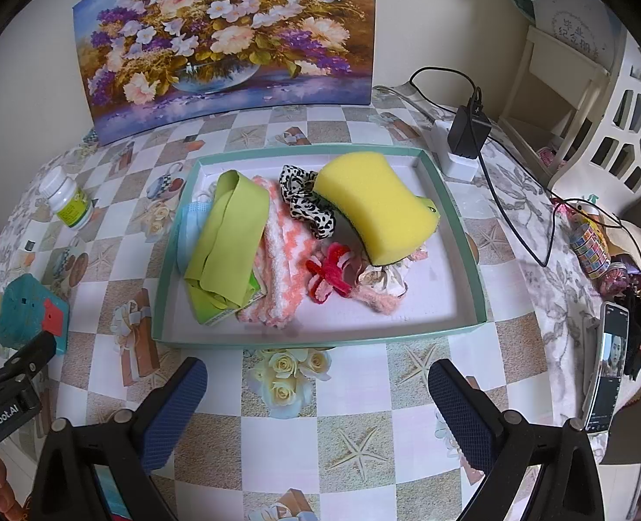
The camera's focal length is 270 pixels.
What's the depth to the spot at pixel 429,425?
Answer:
Close to 0.179 metres.
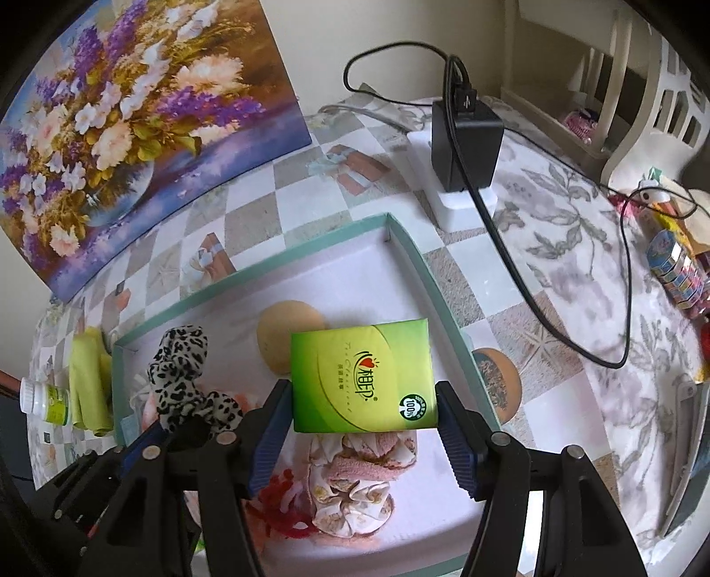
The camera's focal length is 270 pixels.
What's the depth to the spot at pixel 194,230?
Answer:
Close to 0.264 metres.
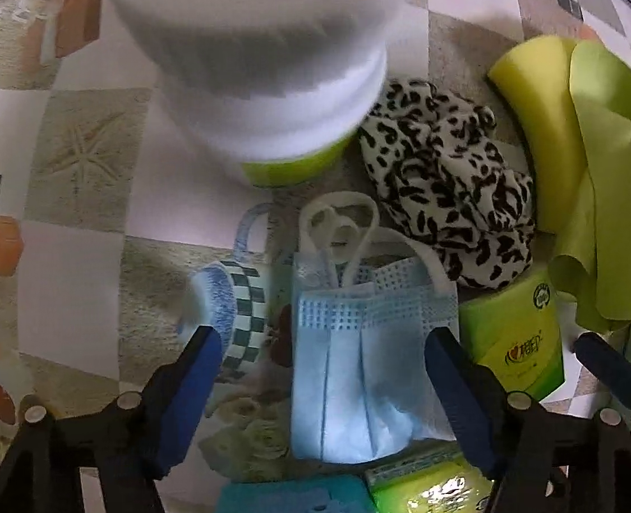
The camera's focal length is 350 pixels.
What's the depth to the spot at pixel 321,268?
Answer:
Close to 0.126 metres.
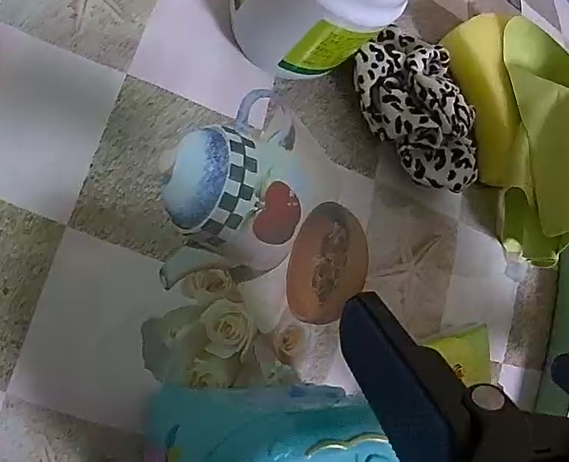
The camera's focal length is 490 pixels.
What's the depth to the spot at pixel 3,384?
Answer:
Close to 0.146 metres.
